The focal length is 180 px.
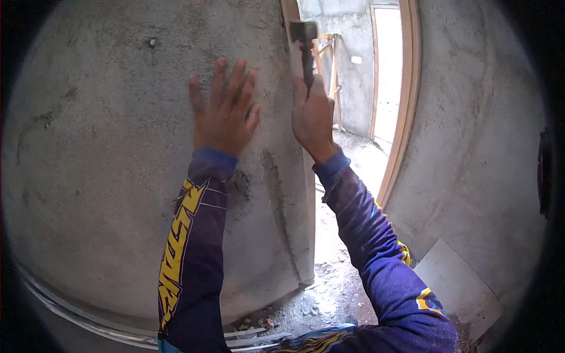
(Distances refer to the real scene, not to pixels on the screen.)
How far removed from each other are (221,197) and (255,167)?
13.3cm

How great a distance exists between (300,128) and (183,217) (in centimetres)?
23.9

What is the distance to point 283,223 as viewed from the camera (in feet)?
1.976

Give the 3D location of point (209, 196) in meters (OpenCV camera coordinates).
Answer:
(-0.110, 0.039, 0.283)

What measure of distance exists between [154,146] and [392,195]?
1483mm

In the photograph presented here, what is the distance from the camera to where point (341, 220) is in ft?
0.985

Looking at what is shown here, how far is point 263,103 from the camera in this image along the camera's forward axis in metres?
0.336

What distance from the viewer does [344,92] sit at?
2355 mm

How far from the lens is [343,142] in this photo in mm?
2612

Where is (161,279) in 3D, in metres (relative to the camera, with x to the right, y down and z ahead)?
(-0.181, 0.169, 0.205)

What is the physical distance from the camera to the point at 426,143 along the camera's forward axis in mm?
804

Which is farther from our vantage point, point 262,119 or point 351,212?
point 262,119

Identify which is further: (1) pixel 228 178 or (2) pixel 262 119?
(2) pixel 262 119

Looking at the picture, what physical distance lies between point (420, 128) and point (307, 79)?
983mm

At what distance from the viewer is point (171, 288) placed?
0.198 metres

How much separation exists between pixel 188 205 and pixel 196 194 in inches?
0.90

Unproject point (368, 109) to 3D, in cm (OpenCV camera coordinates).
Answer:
(129.7, -89.2, 219.1)

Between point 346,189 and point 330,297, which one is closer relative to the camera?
point 346,189

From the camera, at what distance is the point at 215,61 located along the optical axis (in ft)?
0.813

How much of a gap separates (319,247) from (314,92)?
1420 mm

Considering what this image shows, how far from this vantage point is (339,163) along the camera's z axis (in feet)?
0.910
